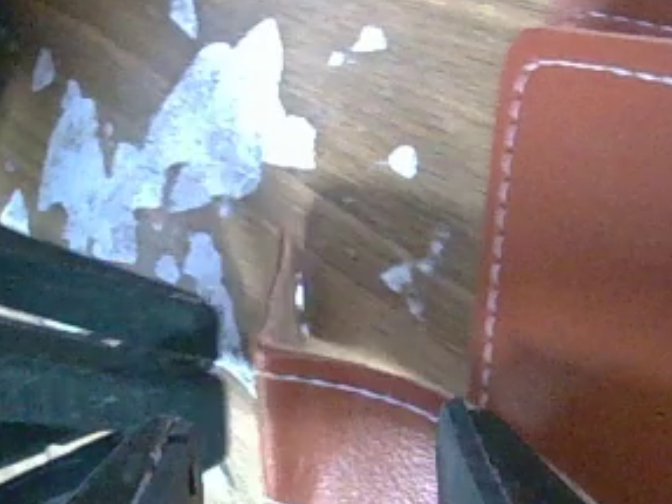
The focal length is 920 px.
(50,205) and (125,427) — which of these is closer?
(125,427)

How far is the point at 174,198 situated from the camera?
0.550 feet

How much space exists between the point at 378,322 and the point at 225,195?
0.039 metres

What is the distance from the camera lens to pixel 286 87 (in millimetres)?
142

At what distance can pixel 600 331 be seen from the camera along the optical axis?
0.319 feet

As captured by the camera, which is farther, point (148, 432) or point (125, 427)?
point (125, 427)

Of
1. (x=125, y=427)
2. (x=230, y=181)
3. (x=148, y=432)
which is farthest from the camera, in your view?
(x=230, y=181)

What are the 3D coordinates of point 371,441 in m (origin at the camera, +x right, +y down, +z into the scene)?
(0.004, 0.023, 0.115)

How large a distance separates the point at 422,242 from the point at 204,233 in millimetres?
51

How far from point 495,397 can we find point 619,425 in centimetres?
1.6

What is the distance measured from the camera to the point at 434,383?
0.413ft

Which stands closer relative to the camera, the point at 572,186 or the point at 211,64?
the point at 572,186

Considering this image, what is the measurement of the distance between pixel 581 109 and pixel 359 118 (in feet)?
0.142

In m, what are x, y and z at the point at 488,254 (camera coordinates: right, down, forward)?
(0.018, 0.000, 0.107)

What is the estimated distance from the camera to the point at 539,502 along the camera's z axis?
0.075 metres

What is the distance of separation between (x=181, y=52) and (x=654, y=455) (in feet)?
0.345

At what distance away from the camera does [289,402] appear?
0.119 metres

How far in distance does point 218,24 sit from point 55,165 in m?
0.067

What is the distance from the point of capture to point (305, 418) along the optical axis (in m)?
0.119

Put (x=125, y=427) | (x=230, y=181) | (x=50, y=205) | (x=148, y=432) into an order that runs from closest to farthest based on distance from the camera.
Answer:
1. (x=148, y=432)
2. (x=125, y=427)
3. (x=230, y=181)
4. (x=50, y=205)

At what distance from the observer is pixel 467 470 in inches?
3.34

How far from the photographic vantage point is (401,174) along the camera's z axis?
0.414ft

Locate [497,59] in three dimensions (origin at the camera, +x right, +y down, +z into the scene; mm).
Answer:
(20, -24, 112)
